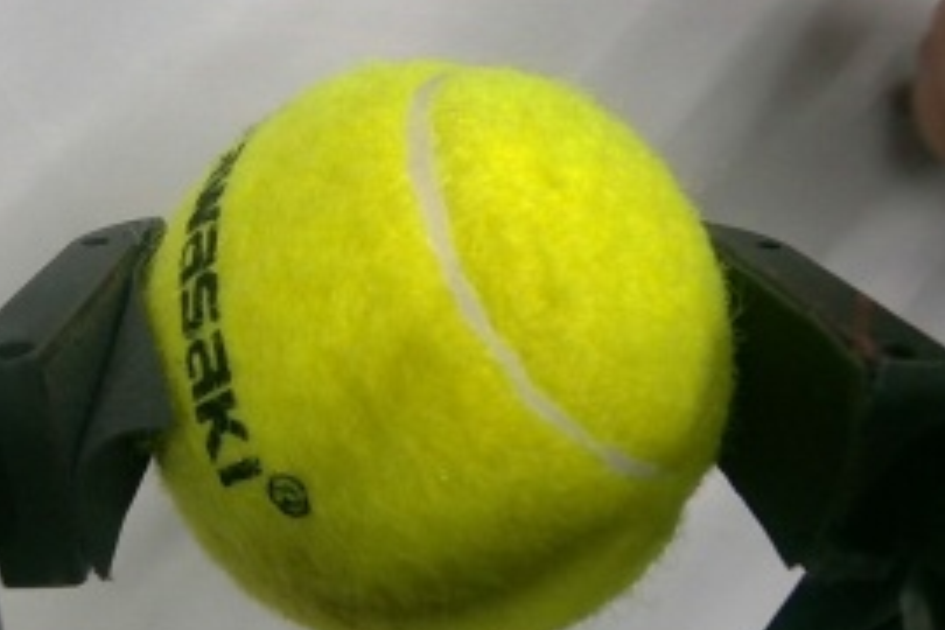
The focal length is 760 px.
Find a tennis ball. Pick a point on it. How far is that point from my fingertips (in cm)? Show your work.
Where the fingertips would meet: pixel (418, 286), depth ~ 10.8 cm
Tennis ball: pixel (439, 316), depth ~ 5.5 cm
Forward = object depth - fingertip depth = 5.5 - 10.8 = -5.3 cm
Right of the fingertips ~ -0.1 cm
Down from the fingertips ~ 0.4 cm
Straight-line distance = sqrt(forward**2 + right**2 + down**2) = sqrt((-5.3)**2 + (-0.1)**2 + 0.4**2) = 5.3 cm
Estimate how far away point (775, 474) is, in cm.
7.7
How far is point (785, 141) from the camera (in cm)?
19.5
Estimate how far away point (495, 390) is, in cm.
5.6
